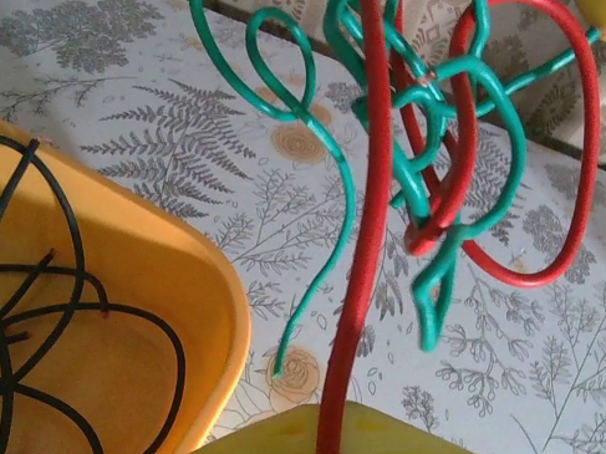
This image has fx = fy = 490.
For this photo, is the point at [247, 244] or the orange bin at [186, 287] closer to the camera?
For the point at [247, 244] versus the orange bin at [186, 287], closer to the camera is the orange bin at [186, 287].
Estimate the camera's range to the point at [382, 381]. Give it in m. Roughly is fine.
Seen from the camera, the point at [382, 381] lies at a depth of 0.24 metres.
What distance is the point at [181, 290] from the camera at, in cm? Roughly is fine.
The range from the camera to the point at [181, 290] is 20 centimetres.
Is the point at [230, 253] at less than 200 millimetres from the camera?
No
